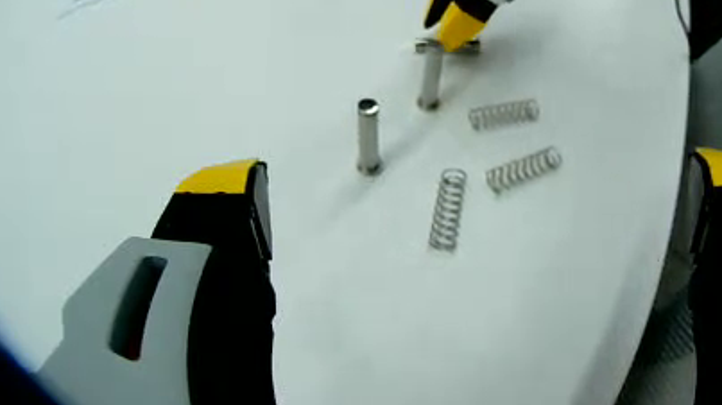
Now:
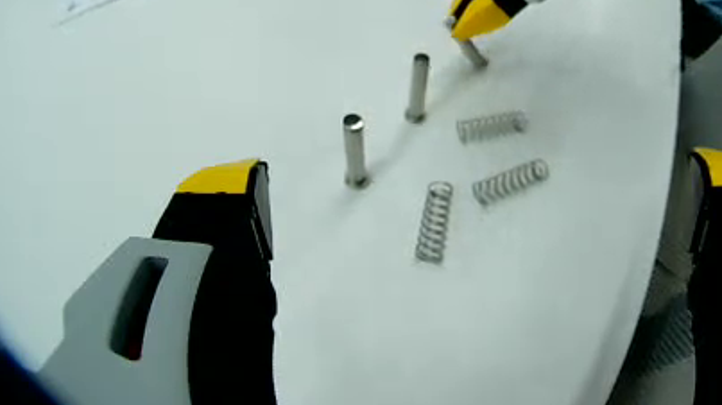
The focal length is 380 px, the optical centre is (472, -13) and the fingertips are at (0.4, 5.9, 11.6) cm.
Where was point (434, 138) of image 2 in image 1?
[447, 126]
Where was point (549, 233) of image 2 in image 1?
[562, 222]
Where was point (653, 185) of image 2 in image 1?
[663, 174]
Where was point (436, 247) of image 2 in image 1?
[449, 234]
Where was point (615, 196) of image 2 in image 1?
[626, 186]
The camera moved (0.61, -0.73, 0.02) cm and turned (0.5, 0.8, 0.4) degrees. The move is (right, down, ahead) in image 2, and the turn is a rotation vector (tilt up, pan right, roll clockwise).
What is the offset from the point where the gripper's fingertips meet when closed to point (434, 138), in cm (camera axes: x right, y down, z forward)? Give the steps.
Match in image 1: (447, 126)
Lens distortion: small
With the camera's turn undone = (447, 126) rotated by (-0.5, -0.8, -0.4) degrees = (443, 130)
Parallax in x = 443 − 434 = 9 px, too small to triangulate
Estimated depth ≈ 26.6 cm
Right of the camera ≈ -2.8 cm
Down from the camera ≈ 11.3 cm
From the fingertips = (right, down, depth) − fingertips = (-2.8, 11.3, 26.6) − (0.4, 5.9, 11.6) = (-3.2, 5.4, 15.0) cm
Is that point where the fingertips would close? no
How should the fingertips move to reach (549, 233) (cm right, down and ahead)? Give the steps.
Match in image 1: (562, 222)
Lens distortion: too large to triangulate
Estimated depth ≈ 20.4 cm
Right of the camera ≈ 4.9 cm
Down from the camera ≈ 15.9 cm
From the fingertips = (right, down, depth) − fingertips = (4.9, 15.9, 20.4) − (0.4, 5.9, 11.6) = (4.5, 10.0, 8.8) cm
Is that point where the fingertips would close? no
